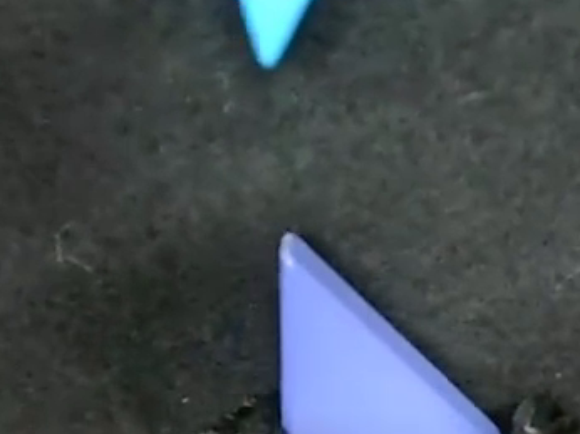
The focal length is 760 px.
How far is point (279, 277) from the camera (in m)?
0.106
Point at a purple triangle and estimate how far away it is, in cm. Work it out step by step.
Position in the image: (357, 426)
Endpoints: (282, 420), (486, 417)
Apparent size = sqrt((486 - 282)**2 + (420 - 417)**2) = 204 px
Physical size ~ 3.0 cm
Depth = focal length * physical size / apparent size = 760 * 3.0 / 204 = 11.2 cm
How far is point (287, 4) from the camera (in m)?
0.083
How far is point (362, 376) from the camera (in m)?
0.106
